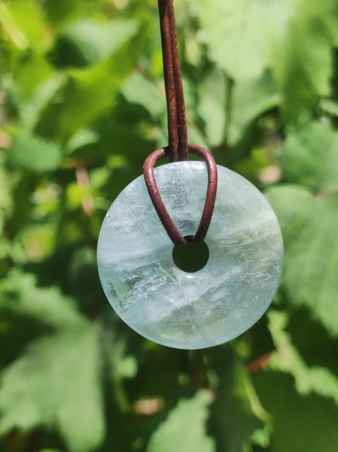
Input: Measure the width of the stone donut pendant from the image.
A. 87 mm B. 43 mm
Output: B.
Input: how far away is the brown leather cord at (161,205) from the camera in this shot
A. 80 mm B. 144 mm
Output: B.
